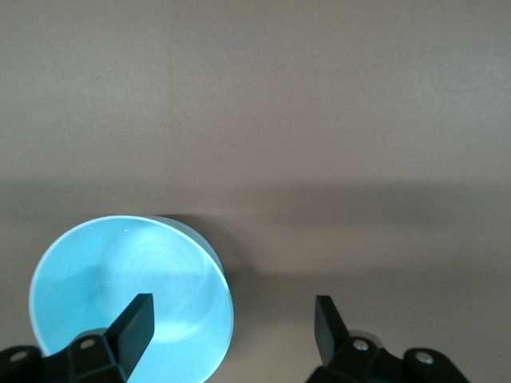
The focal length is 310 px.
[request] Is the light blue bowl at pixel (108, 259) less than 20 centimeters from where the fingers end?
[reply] yes
